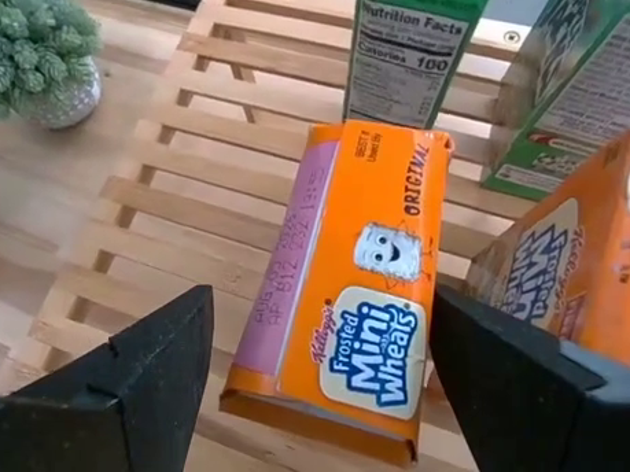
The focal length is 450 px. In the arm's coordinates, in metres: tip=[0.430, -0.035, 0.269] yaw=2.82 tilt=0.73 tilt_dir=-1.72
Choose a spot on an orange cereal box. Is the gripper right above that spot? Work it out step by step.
Orange cereal box: at (349, 287)
Going straight down, the gripper lands at: (323, 300)
Error right in the picture ≈ 0.005 m
Error up in the picture ≈ 0.000 m
Picture right, in the arm's axes = (cos(yaw), sin(yaw)) = (cos(2.82), sin(2.82)) = (-0.949, 0.316)
Picture up, in the arm's axes = (-sin(yaw), cos(yaw)) = (-0.316, -0.949)
Move = error right * picture right + error up * picture up = 0.005 * (-0.949, 0.316) + 0.000 * (-0.316, -0.949) = (-0.005, 0.002) m
Target = tip + move = (0.430, -0.035) + (-0.005, 0.002) = (0.425, -0.033) m
Length of the move = sqrt((-0.005)^2 + 0.002^2) = 0.005 m
Lined up (within 0.02 m)? 0.005 < 0.02, so yes
